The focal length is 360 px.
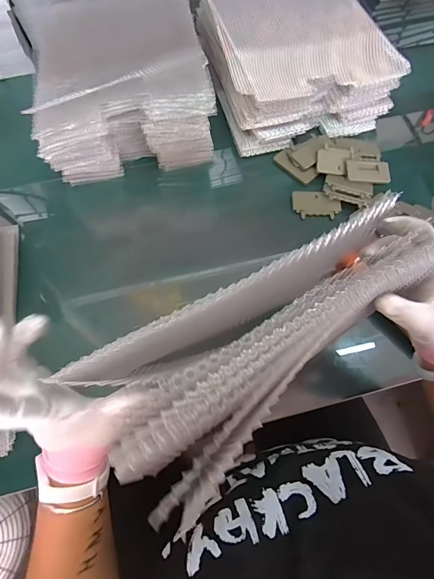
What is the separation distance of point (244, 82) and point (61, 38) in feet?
1.033

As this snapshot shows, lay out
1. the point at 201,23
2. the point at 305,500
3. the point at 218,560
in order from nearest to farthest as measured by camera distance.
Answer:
1. the point at 218,560
2. the point at 305,500
3. the point at 201,23

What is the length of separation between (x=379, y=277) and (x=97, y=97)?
47.6 centimetres

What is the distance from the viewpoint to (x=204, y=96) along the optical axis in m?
0.548

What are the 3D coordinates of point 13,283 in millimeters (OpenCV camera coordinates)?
(-311, -9, 567)

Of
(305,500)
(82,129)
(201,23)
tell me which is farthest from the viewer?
(201,23)

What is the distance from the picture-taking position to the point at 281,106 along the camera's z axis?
60.5 centimetres

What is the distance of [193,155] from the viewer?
67.0 cm

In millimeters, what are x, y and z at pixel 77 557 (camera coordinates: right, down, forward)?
(-127, 244, 336)

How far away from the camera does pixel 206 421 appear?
0.254m

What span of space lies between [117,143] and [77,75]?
0.124m

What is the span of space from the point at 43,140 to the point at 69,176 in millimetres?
99

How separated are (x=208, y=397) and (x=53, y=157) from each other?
1.688 ft

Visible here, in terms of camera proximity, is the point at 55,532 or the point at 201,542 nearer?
the point at 201,542

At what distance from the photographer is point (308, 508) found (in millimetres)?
296

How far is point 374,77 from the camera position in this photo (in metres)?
0.608

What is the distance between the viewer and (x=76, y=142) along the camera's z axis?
1.872ft

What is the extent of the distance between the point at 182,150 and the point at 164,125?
0.281 feet

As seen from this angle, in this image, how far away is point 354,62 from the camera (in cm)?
61.6

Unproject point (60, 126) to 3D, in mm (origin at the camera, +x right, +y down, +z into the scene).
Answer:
(-230, -240, 540)

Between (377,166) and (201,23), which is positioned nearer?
(377,166)

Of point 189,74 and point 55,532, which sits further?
point 189,74

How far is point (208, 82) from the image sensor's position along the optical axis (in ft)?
1.865
